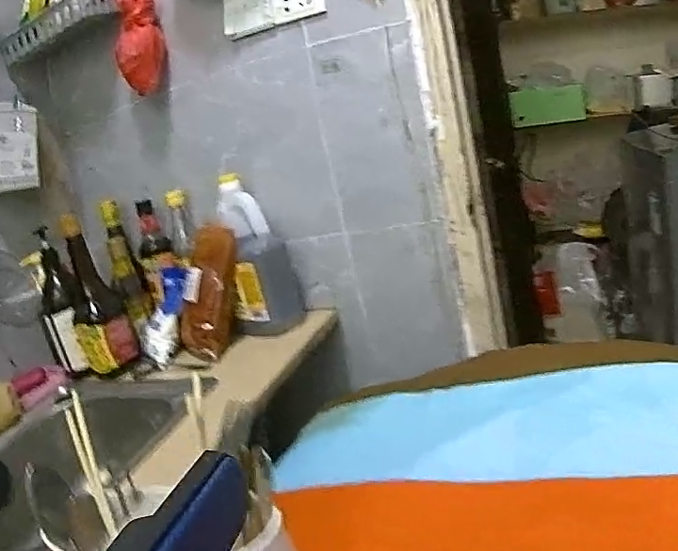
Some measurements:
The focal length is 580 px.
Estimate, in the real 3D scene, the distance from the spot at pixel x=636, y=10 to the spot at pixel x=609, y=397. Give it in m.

1.770

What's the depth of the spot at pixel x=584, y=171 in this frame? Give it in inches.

76.6

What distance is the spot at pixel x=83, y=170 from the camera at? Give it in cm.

106.0

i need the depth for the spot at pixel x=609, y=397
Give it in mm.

472

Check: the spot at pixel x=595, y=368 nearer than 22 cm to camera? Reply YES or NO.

NO

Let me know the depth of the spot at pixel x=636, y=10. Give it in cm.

167.9

